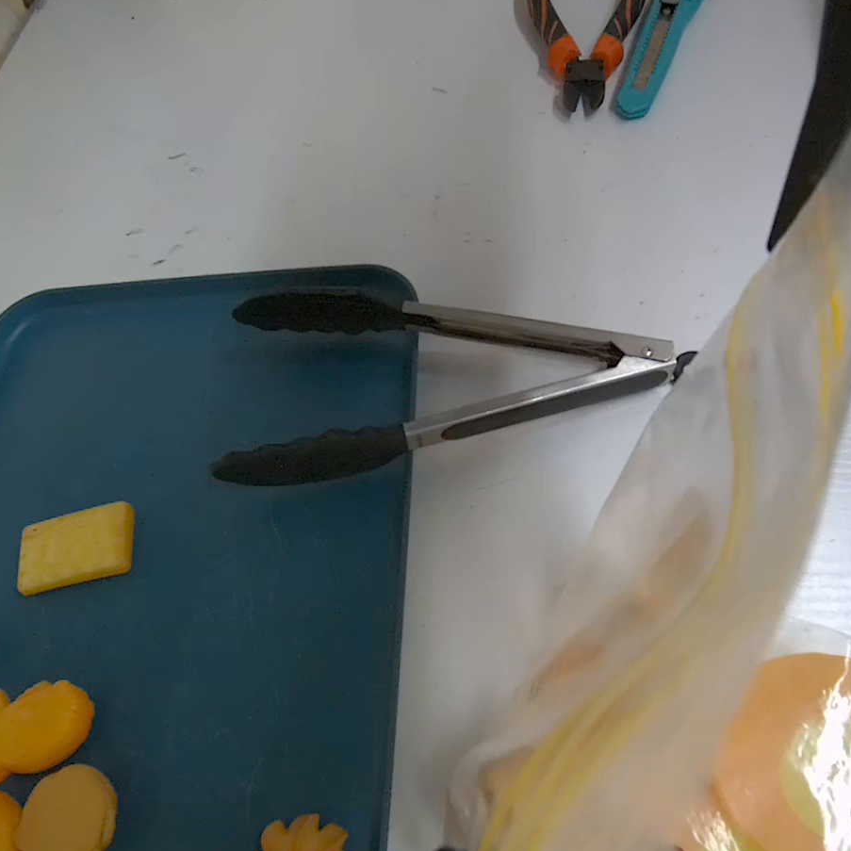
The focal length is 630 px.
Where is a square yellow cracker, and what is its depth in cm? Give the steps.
Pixel: (73, 549)
Edges: (19, 560), (133, 534)
Size in pixels = sqrt((133 - 19)^2 + (560 - 534)^2) = 117 px
Real size ≈ 5.8 cm
Depth = focal length * real size / size in pixels = 630 * 5.8 / 117 = 31.2 cm
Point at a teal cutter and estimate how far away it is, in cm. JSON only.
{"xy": [669, 3], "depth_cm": 43.1}
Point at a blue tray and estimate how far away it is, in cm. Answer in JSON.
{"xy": [229, 651], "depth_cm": 28.9}
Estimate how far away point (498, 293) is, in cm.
36.3
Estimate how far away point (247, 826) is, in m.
0.258
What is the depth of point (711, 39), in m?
0.432
